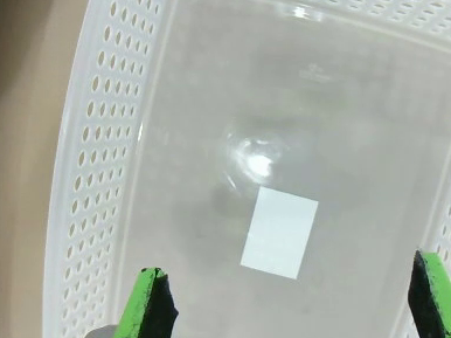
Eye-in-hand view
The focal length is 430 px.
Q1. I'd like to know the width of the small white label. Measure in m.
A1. ~0.035 m

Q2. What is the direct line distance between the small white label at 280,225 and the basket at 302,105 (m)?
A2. ~0.072 m

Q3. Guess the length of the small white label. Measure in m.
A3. ~0.051 m

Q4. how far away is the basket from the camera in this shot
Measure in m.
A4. ~0.244 m

